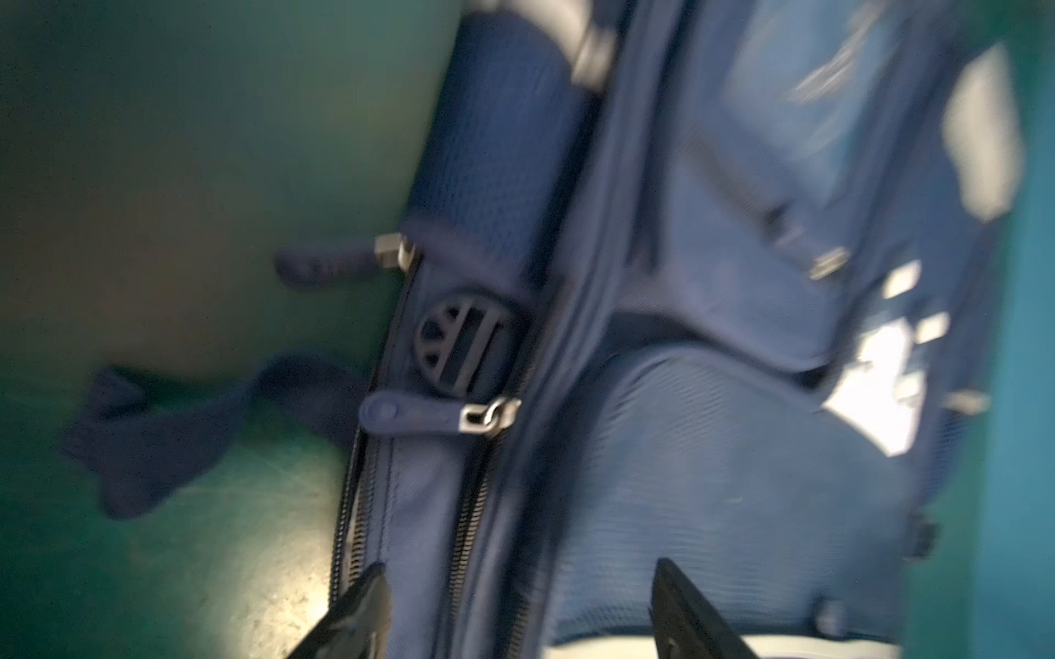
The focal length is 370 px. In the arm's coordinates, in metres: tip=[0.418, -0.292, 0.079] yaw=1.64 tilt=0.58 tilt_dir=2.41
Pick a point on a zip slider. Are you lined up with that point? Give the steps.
Zip slider: pixel (401, 415)
Going straight down, the gripper lands at: (494, 511)
Offset right in the picture ≈ -0.026 m
Offset up in the picture ≈ 0.032 m
Picture right, in the arm's axes = (cos(yaw), sin(yaw)) = (cos(1.64), sin(1.64)) = (-0.069, 0.998)
Picture up, in the arm's axes = (-sin(yaw), cos(yaw)) = (-0.998, -0.069)
Move = offset right × picture right + offset up × picture up = -0.026 × (-0.069, 0.998) + 0.032 × (-0.998, -0.069) = (-0.030, -0.028) m
Goal = tip + move = (0.418, -0.292) + (-0.030, -0.028) = (0.388, -0.320) m
Distance to move = √((-0.030)² + (-0.028)²) = 0.041 m
Lined up (within 0.02 m)? 0.041 ≥ 0.02, so no
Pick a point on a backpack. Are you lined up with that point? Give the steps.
Backpack: pixel (694, 245)
Going straight down, the gripper lands at: (494, 511)
Offset right in the picture ≈ 0.063 m
Offset up in the picture ≈ 0.077 m
Picture right, in the arm's axes = (cos(yaw), sin(yaw)) = (cos(1.64), sin(1.64)) = (-0.069, 0.998)
Picture up, in the arm's axes = (-sin(yaw), cos(yaw)) = (-0.998, -0.069)
Move = offset right × picture right + offset up × picture up = 0.063 × (-0.069, 0.998) + 0.077 × (-0.998, -0.069) = (-0.081, 0.058) m
Goal = tip + move = (0.418, -0.292) + (-0.081, 0.058) = (0.337, -0.234) m
Distance to move = √((-0.081)² + 0.058²) = 0.100 m
Lined up (within 0.02 m)? 0.100 ≥ 0.02, so no
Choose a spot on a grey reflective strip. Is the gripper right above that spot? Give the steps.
Grey reflective strip: pixel (584, 42)
Going straight down, the gripper lands at: (494, 511)
Offset right in the picture ≈ 0.030 m
Offset up in the picture ≈ 0.135 m
Picture right, in the arm's axes = (cos(yaw), sin(yaw)) = (cos(1.64), sin(1.64)) = (-0.069, 0.998)
Picture up, in the arm's axes = (-sin(yaw), cos(yaw)) = (-0.998, -0.069)
Move = offset right × picture right + offset up × picture up = 0.030 × (-0.069, 0.998) + 0.135 × (-0.998, -0.069) = (-0.137, 0.021) m
Goal = tip + move = (0.418, -0.292) + (-0.137, 0.021) = (0.281, -0.271) m
Distance to move = √((-0.137)² + 0.021²) = 0.139 m
Lined up (within 0.02 m)? 0.139 ≥ 0.02, so no
